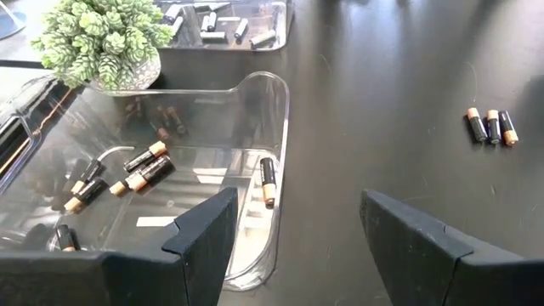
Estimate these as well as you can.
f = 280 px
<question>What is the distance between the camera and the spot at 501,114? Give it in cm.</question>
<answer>31.1 cm</answer>
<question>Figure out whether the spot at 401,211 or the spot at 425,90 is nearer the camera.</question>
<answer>The spot at 401,211</answer>
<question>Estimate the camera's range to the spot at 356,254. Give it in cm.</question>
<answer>24.7 cm</answer>
